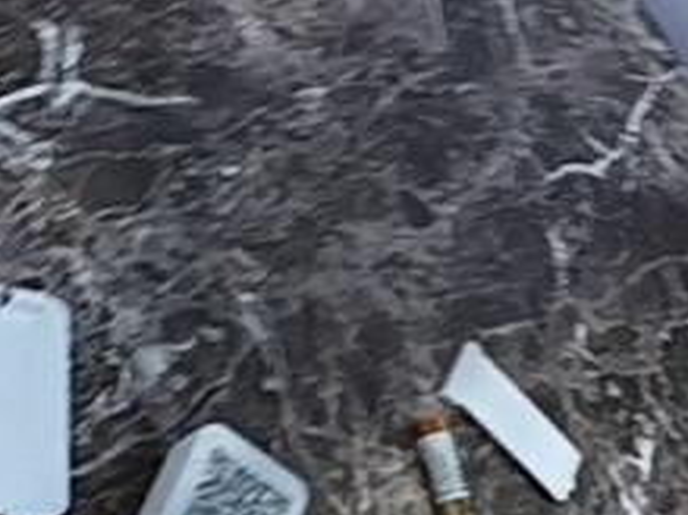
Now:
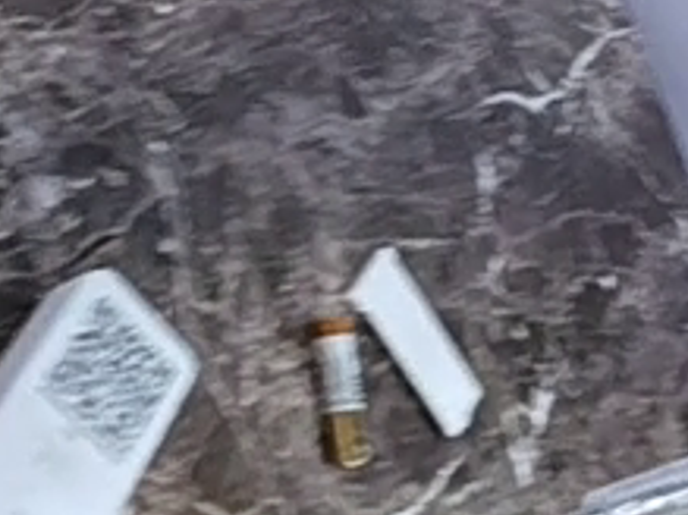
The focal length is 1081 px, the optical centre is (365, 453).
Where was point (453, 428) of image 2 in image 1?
[561, 492]
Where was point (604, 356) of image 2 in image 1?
out of view
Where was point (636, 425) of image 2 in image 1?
out of view
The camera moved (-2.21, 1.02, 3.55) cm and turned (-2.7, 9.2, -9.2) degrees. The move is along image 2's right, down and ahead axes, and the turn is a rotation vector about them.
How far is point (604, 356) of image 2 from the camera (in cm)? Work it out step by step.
In image 1: out of view, so can't triangulate
Estimated depth ≈ 44.9 cm
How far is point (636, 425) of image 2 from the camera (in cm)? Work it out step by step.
In image 1: out of view, so can't triangulate
Estimated depth ≈ 46.5 cm
